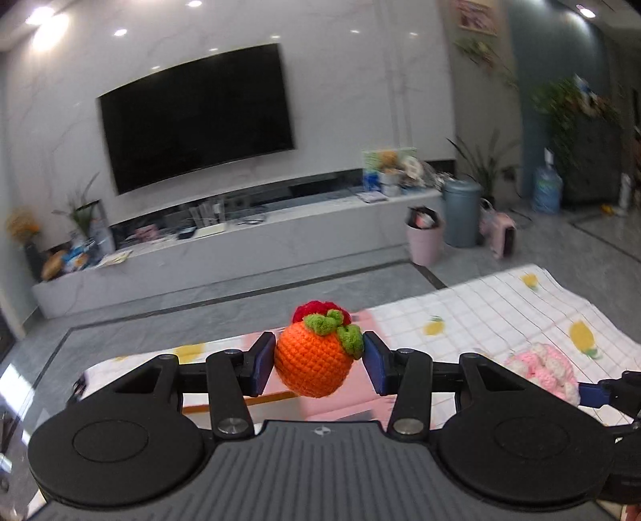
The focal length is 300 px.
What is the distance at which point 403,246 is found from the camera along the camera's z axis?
71.85 inches

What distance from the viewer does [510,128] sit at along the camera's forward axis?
1.859m

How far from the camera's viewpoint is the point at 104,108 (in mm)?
1249

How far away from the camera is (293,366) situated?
0.398 ft

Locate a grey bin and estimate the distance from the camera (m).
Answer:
[461,213], 1.612 m

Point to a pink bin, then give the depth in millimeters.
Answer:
[425, 241], 1477 millimeters

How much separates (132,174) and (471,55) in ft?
7.986

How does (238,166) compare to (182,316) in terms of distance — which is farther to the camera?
(238,166)

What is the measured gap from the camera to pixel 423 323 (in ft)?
1.882

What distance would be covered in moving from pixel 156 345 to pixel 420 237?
141.7 centimetres

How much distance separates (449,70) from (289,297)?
185.1cm

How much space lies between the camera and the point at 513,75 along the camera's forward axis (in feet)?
5.431

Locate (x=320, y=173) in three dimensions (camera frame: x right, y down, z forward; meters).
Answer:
(-0.011, -0.592, 1.810)

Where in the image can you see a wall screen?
[196,116]

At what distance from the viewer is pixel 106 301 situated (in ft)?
5.323

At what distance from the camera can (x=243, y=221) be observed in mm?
1727

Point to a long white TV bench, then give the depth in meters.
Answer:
(240, 249), 1.669 meters

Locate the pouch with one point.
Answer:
(545, 371)

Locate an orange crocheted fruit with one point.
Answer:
(315, 361)

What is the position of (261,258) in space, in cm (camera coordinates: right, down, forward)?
(-35.2, -6.0, 171.3)

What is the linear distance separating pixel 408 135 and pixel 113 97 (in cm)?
189.5

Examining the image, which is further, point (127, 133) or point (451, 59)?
point (451, 59)
